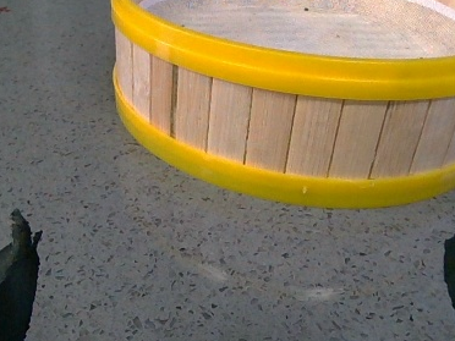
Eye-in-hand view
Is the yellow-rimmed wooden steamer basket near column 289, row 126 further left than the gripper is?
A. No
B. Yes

A.

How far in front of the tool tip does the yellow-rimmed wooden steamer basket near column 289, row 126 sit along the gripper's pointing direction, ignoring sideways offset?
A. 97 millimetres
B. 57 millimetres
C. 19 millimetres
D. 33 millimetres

A.

